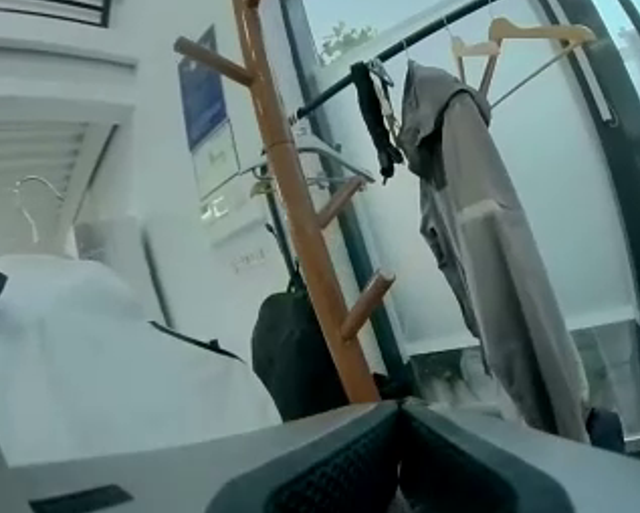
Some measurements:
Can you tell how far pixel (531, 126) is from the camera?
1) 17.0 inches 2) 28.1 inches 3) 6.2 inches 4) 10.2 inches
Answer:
2
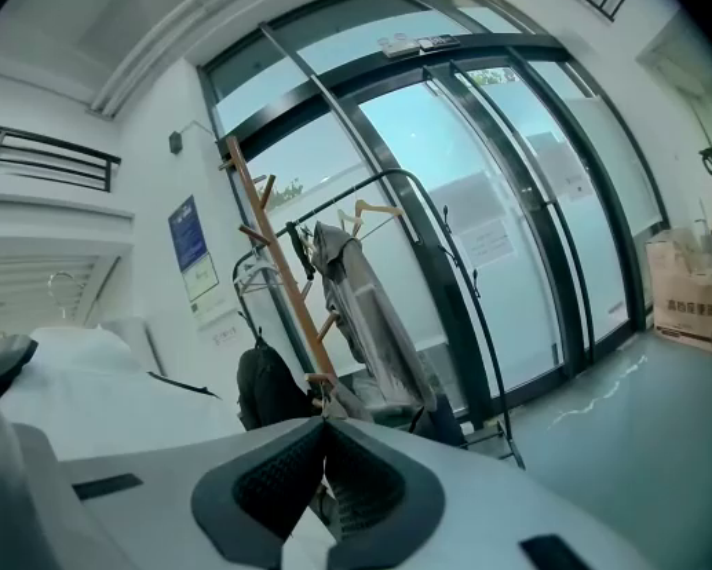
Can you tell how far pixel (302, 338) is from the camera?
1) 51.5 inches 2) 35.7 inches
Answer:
1
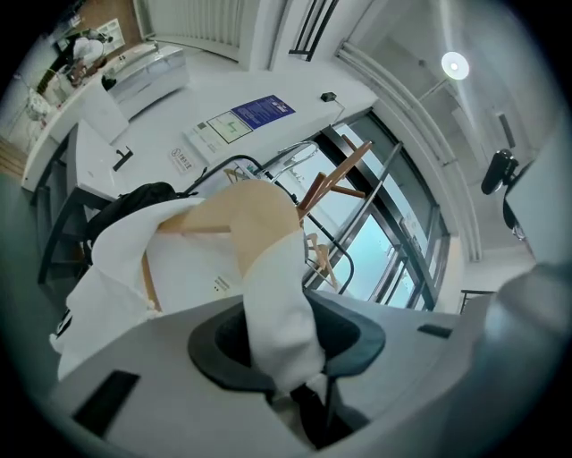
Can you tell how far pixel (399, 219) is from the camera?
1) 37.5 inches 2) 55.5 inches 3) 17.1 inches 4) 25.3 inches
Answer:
2
